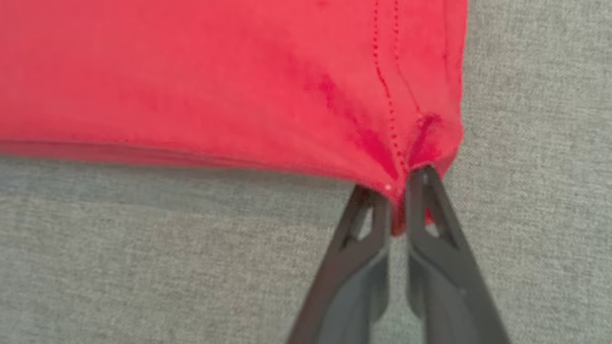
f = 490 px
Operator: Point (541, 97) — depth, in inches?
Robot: 5.7 inches
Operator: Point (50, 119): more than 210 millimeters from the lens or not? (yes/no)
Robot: no
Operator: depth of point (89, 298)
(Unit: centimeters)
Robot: 16.1 centimeters
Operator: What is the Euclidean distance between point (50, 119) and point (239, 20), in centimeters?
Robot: 6.3 centimeters
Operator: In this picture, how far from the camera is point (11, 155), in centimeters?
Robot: 17.0 centimeters
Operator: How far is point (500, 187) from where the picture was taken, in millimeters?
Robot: 143 millimeters
